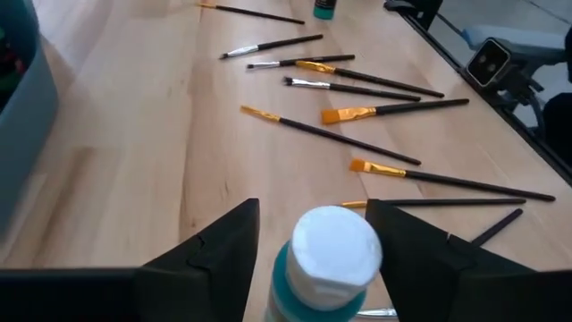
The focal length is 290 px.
The spot at pixel (450, 207) is at a depth of 226 mm.
The spot at pixel (525, 208) is at a depth of 234 mm.
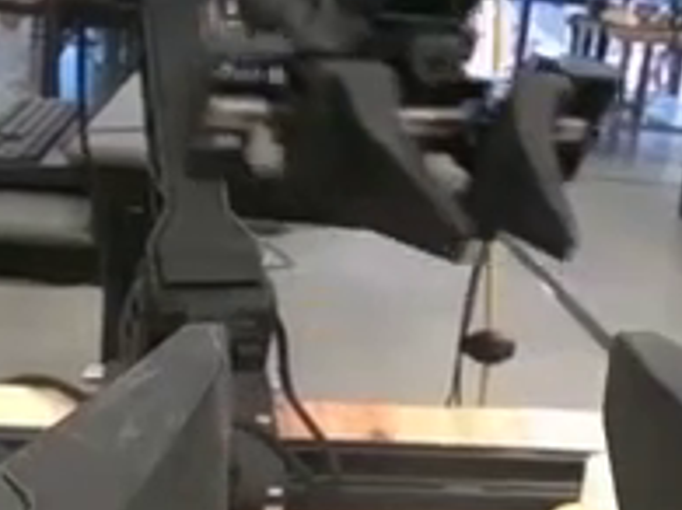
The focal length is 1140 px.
The spot at pixel (85, 249) is at a depth of 1069 mm.
The spot at pixel (557, 193) is at a depth of 409 mm.
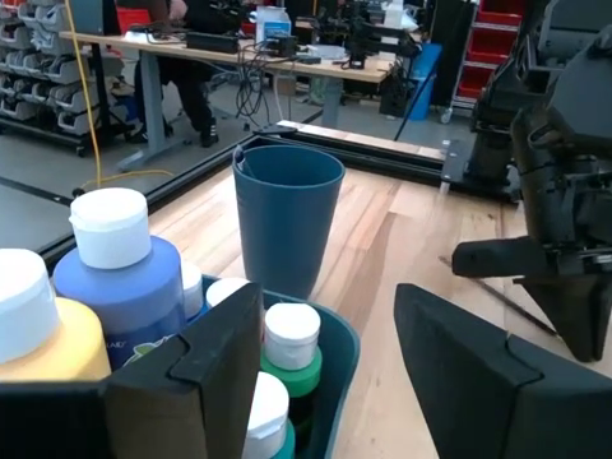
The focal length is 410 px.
The spot at pixel (226, 343) is at a depth of 72 mm.
The spot at pixel (223, 288) is at a depth of 214 mm.
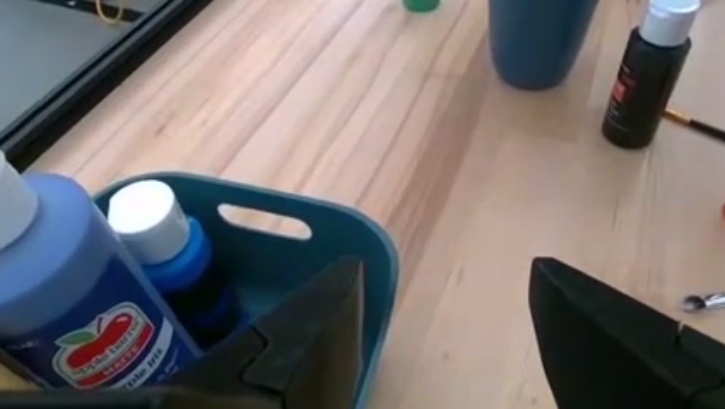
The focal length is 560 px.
The spot at pixel (404, 300) is at a depth of 295 mm.
The spot at pixel (72, 55) is at a depth of 1974 mm.
